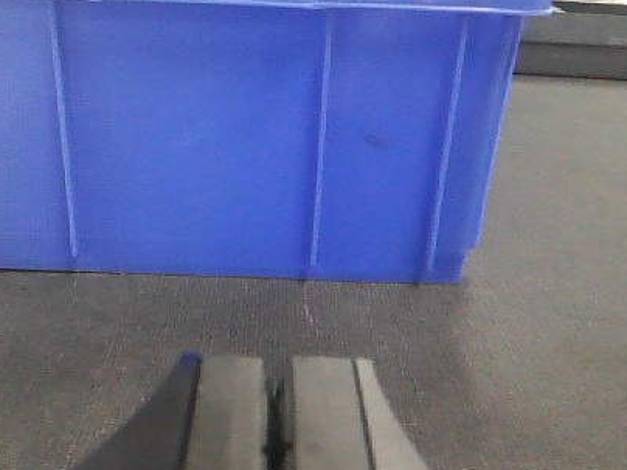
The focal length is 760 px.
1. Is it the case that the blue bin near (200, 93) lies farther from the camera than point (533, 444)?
yes
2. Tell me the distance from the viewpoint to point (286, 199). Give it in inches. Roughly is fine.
Somewhere near 17in.
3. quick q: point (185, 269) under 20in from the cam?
yes
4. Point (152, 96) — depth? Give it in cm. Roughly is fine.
Roughly 38cm.
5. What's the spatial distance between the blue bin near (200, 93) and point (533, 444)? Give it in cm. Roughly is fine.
My estimate is 23cm.
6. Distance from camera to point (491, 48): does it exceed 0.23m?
yes
